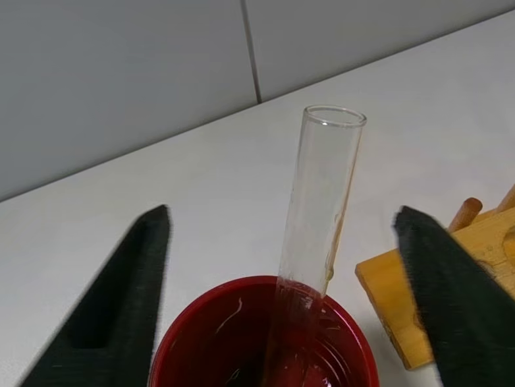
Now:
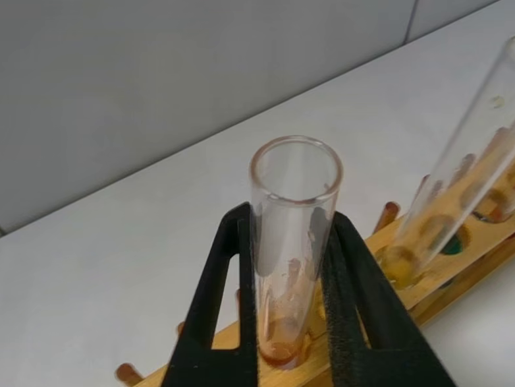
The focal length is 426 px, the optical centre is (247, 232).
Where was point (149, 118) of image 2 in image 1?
out of view
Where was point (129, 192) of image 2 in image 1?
[377, 76]
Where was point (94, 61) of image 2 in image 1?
out of view
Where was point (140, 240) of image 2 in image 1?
[393, 122]
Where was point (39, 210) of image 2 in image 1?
[291, 84]
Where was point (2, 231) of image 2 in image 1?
[258, 99]
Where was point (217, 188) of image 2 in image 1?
[471, 80]
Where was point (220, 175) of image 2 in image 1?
[474, 68]
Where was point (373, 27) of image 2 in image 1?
out of view
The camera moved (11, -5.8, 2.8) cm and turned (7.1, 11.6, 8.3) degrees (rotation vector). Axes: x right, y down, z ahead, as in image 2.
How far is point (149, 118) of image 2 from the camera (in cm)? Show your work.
Same point in image 1: out of view, so can't triangulate
Depth by eye ≈ 31.9 cm
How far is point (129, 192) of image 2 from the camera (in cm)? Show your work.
Same point in image 1: (377, 76)
Lens distortion: small
With the camera's turn undone = (377, 76) rotated by (-7.1, -11.6, -8.3) degrees = (266, 128)
Shift in x = 266 - 129 = 137 px
Pixels from centre = 266 - 247 = 19 px
Depth = (focal length · move right - pixels from centre · move ahead) / shift = (426 · 11 - 19 · 2.8) / 137 = (4686 - 53.2) / 137 = 4632.8 / 137 = 33.8 cm
